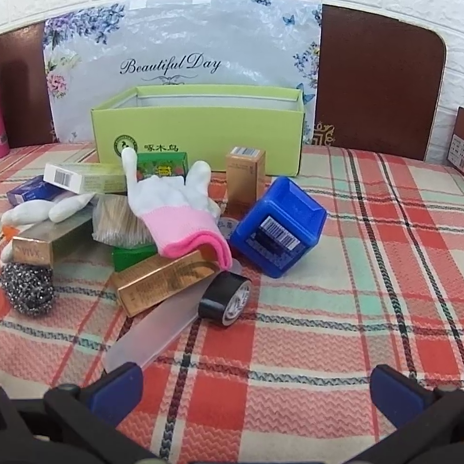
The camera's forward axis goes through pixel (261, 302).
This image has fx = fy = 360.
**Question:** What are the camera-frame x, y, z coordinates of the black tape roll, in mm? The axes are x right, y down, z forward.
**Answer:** (-19, 10, 235)

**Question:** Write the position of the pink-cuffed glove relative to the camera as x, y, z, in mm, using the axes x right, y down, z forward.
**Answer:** (-61, -56, 267)

